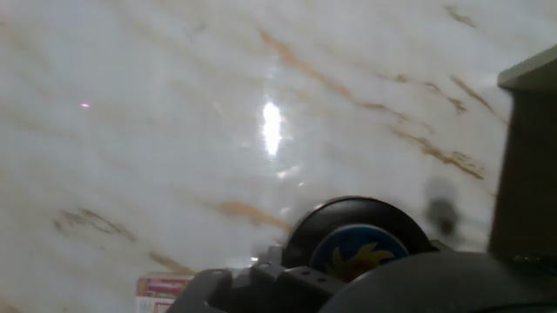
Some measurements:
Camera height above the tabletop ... 0.348 m
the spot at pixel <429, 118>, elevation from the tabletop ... 0.000 m
